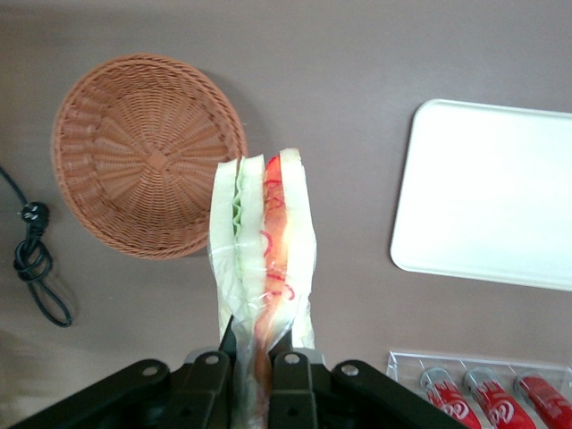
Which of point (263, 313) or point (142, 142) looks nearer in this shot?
point (263, 313)

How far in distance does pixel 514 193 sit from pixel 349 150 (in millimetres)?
263

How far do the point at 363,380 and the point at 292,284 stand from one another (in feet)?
0.155

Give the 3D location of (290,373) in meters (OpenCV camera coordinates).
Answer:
(0.000, 0.048, 0.107)

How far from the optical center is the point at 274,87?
0.519 meters

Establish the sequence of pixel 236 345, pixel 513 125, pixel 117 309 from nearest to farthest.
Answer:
pixel 236 345
pixel 513 125
pixel 117 309

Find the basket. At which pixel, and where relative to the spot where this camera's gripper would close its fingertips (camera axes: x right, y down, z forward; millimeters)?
[147, 164], offset (-208, -137, 379)

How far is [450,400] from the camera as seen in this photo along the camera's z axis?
21.31 inches

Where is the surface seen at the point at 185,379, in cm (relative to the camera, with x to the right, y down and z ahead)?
(-3.2, 5.0, 10.9)

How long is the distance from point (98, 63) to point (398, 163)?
0.483 metres

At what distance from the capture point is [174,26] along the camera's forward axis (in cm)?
50.9

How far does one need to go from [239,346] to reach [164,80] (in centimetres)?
47.1

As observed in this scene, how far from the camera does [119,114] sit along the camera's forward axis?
1.727 feet

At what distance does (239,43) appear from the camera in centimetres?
50.9

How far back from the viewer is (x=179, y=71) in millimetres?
466

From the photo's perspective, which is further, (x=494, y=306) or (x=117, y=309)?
(x=117, y=309)

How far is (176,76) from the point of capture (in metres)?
0.480

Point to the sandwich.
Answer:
[264, 259]

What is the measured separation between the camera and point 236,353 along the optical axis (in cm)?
12.6
